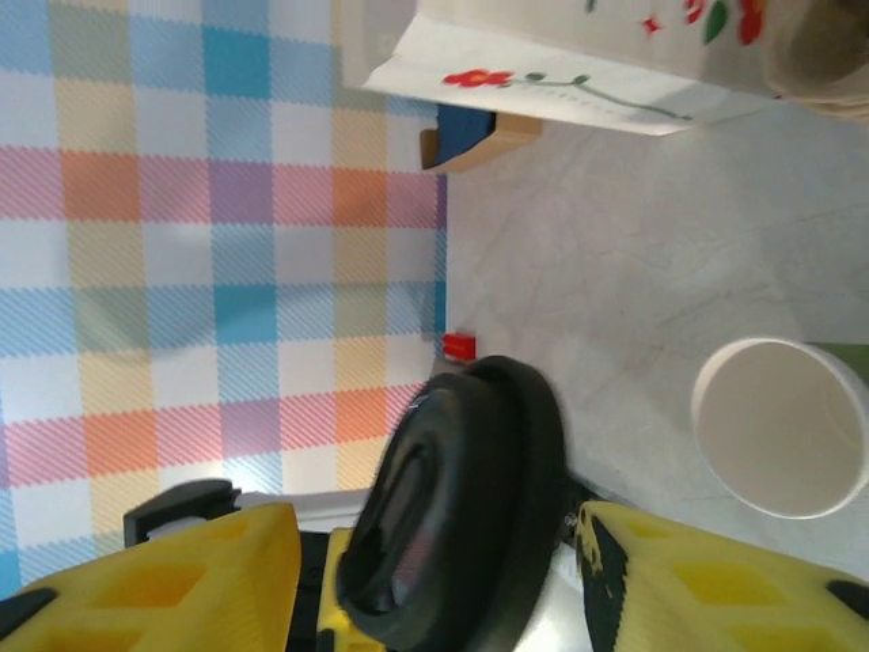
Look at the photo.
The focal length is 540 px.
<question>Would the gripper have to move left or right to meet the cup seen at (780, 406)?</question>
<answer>right</answer>
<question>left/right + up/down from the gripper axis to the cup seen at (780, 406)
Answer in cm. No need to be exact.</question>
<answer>right 18cm / down 9cm</answer>
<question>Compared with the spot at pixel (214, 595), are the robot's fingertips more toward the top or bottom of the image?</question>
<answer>top</answer>
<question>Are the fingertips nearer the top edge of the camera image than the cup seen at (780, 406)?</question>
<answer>no</answer>
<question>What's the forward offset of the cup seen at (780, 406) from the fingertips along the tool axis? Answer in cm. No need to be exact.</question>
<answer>~16cm</answer>
